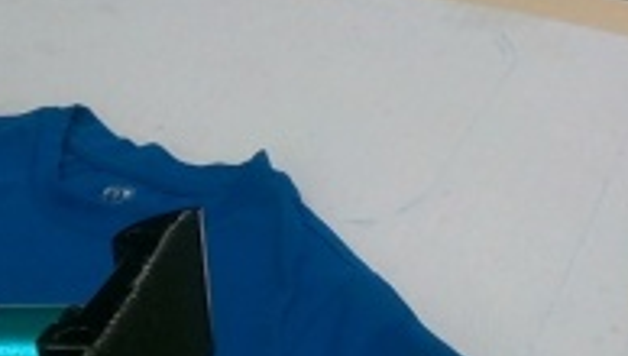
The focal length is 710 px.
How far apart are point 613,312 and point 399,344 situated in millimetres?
85

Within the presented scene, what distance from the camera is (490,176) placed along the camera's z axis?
0.324 meters

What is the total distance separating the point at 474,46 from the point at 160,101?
0.180 meters

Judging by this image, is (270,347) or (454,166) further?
(454,166)

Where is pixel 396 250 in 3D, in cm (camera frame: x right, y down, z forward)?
(3.5, 3.1, 29.5)

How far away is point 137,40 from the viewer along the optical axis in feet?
1.508

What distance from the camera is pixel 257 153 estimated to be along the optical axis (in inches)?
13.08

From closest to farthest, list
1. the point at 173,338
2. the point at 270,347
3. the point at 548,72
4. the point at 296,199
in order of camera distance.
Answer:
the point at 173,338
the point at 270,347
the point at 296,199
the point at 548,72

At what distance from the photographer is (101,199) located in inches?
13.15

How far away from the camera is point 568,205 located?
30.4cm

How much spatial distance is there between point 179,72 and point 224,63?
2.7 centimetres

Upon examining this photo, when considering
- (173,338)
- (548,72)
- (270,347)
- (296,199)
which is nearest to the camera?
(173,338)

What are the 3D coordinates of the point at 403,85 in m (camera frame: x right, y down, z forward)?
(0.049, -0.049, 0.387)

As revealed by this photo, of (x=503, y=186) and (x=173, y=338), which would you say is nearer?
(x=173, y=338)

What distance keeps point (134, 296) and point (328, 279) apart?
0.637 feet

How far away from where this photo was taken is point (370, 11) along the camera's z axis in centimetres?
45.4

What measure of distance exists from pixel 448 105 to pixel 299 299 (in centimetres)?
15.2

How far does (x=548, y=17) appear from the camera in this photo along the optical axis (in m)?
0.423

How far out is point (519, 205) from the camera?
12.10 inches

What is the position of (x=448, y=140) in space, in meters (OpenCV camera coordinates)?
(0.066, -0.018, 0.347)

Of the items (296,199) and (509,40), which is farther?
(509,40)

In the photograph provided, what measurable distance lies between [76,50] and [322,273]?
26.6 cm

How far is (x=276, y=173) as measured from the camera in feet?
1.055
